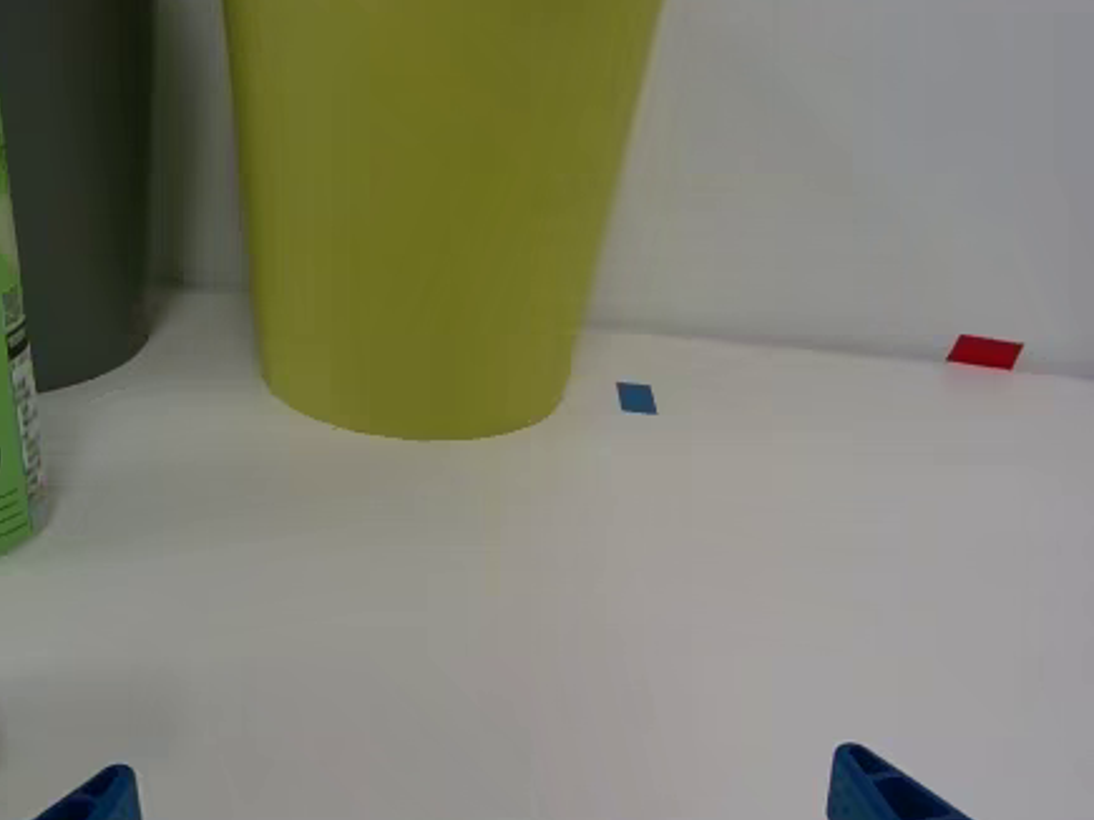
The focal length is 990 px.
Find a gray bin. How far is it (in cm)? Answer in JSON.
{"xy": [41, 71], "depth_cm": 38.0}
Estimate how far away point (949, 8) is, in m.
0.522
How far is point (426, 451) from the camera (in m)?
0.440
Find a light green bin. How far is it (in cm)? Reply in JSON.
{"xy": [441, 132], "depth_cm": 37.5}
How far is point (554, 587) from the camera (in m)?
0.360
